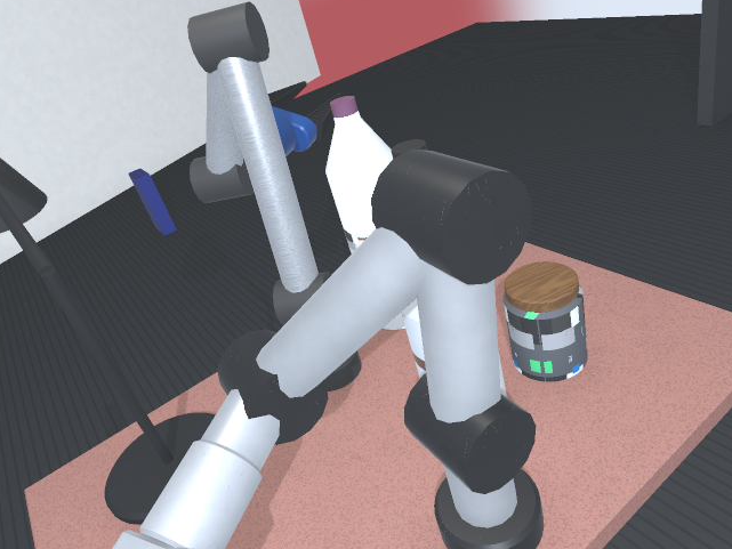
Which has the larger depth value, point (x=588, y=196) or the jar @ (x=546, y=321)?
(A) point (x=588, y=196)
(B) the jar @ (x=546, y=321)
A
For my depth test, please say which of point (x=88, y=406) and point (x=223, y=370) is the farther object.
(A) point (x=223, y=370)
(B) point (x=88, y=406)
B
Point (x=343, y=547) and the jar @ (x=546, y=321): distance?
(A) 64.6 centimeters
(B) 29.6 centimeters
B
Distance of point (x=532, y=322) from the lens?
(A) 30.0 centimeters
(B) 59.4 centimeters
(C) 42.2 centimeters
B
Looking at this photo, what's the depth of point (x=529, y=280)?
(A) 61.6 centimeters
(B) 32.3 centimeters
A
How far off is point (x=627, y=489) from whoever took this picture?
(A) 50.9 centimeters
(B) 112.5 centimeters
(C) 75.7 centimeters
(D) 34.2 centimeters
A
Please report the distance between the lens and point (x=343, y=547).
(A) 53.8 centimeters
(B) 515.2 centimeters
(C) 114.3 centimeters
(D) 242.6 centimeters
A
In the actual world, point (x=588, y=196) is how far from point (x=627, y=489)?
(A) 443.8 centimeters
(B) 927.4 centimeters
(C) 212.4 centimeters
C
